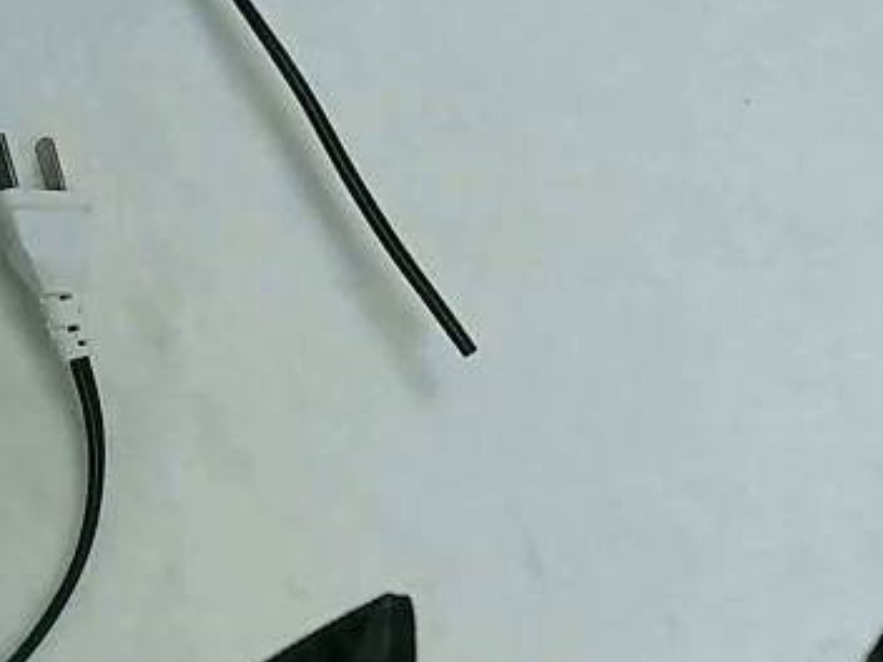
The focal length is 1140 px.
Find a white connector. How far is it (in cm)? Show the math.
Location: (41, 224)
Endpoints: (10, 262), (89, 218)
Span in the image = sqrt((89 - 10)**2 + (262 - 218)**2) = 90 px
True span ~ 2.1 cm
Depth = focal length * true span / span in the image = 1140 * 2.1 / 90 = 26.6 cm
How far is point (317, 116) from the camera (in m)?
0.282
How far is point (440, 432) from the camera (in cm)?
29.3
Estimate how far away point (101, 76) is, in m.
0.280
